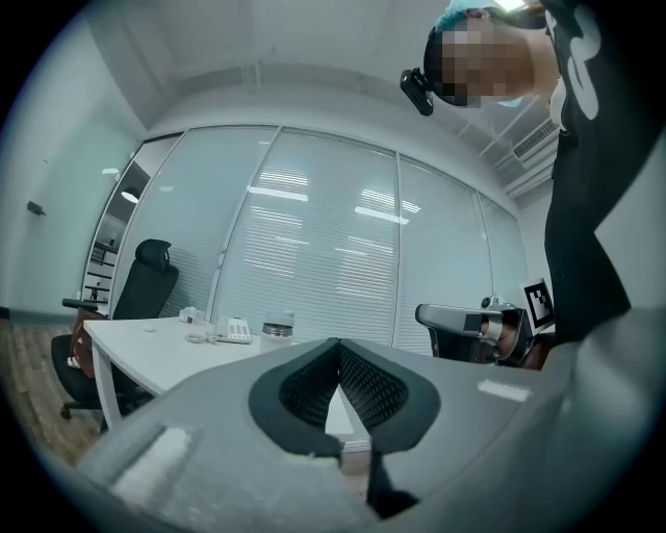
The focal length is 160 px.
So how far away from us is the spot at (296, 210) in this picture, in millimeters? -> 985mm.
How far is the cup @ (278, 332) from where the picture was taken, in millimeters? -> 366mm.
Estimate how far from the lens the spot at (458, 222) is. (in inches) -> 48.3in.
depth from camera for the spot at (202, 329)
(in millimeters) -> 567mm.
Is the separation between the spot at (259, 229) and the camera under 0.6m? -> No.
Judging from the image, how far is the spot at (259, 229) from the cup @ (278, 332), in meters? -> 0.758m.
